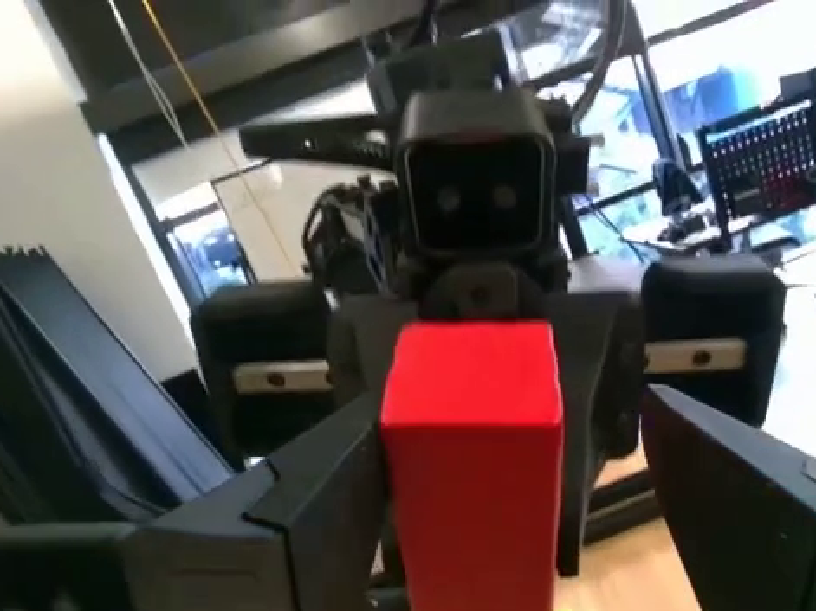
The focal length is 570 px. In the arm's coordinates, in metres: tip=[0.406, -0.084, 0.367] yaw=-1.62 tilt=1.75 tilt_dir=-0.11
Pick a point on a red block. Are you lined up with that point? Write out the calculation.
Red block: at (470, 418)
Spot straight below the gripper: (527, 409)
Offset right in the image ≈ -0.009 m
Offset up in the image ≈ -0.017 m
Image right, in the arm's axes = (cos(yaw), sin(yaw)) = (cos(-1.62), sin(-1.62)) = (-0.049, -0.999)
Image up, in the arm's axes = (-sin(yaw), cos(yaw)) = (0.999, -0.049)
Move = offset right * image right + offset up * image up = -0.009 * (-0.049, -0.999) + (-0.017) * (0.999, -0.049) = (-0.017, 0.010) m
New position = tip + move = (0.406, -0.084) + (-0.017, 0.010) = (0.389, -0.074) m
Distance to move = sqrt((-0.017)^2 + 0.010^2) = 0.01972 m
Lined up (within 0.02 m)? 0.01972 < 0.02, so yes
